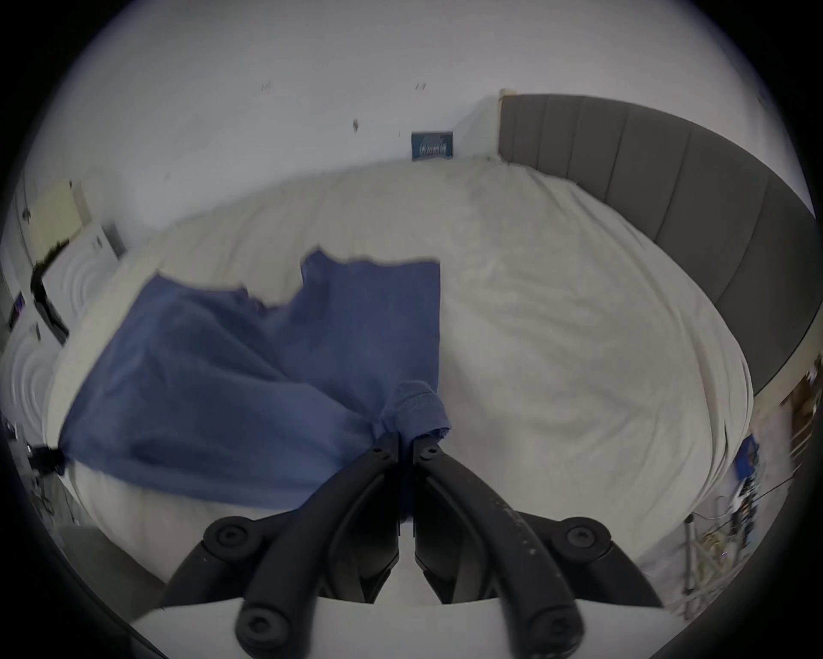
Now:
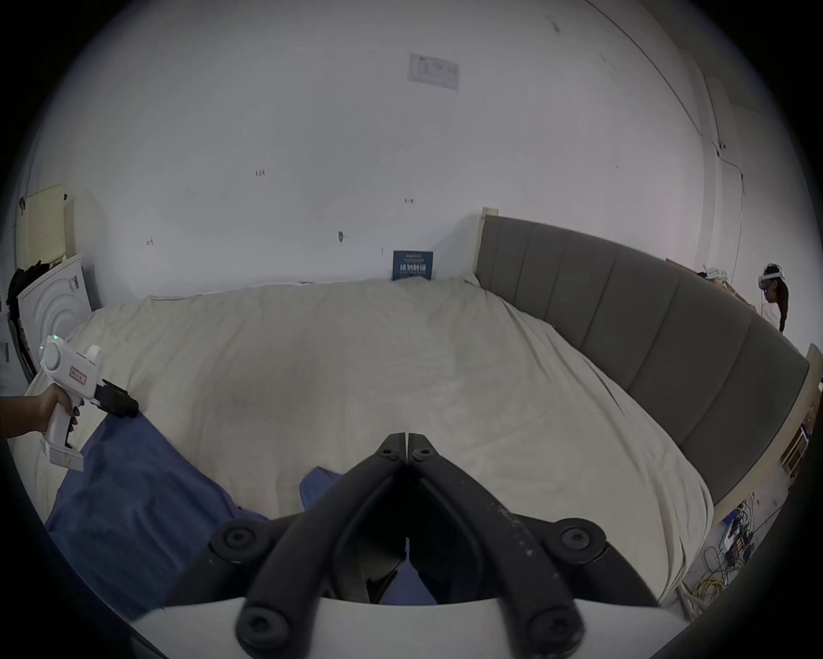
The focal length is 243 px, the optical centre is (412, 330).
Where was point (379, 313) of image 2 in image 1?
[398, 177]
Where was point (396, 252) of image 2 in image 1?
[414, 135]
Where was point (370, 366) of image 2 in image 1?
[387, 205]
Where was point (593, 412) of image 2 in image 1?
[615, 248]
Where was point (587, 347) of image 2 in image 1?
[609, 199]
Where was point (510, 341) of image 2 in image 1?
[528, 190]
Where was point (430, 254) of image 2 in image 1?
[449, 134]
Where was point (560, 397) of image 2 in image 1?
[579, 231]
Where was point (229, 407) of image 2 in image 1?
[252, 254]
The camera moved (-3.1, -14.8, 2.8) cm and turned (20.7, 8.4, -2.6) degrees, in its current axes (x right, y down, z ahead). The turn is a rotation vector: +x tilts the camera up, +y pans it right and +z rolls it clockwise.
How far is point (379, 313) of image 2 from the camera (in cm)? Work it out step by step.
In image 1: (398, 177)
Lens distortion: too large to triangulate
Estimated depth ≈ 67.4 cm
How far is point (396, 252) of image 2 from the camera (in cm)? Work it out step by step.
In image 1: (414, 135)
Lens distortion: too large to triangulate
Estimated depth ≈ 101.2 cm
